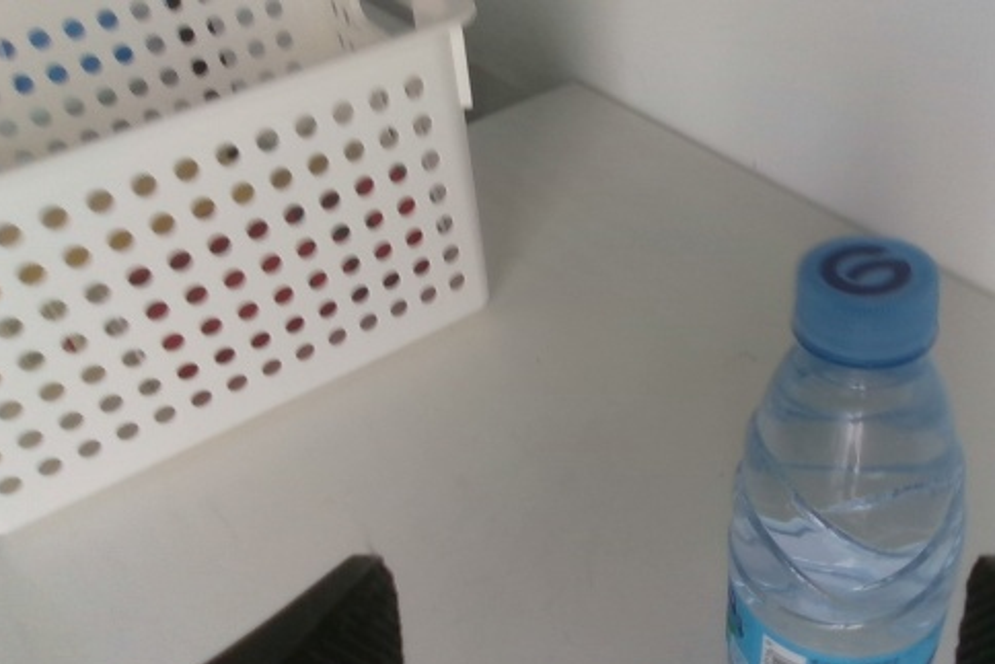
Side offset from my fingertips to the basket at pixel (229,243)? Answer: left: 17.2 centimetres
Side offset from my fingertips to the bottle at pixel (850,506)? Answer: right: 5.0 centimetres
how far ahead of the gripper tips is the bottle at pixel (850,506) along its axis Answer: ~11.7 centimetres
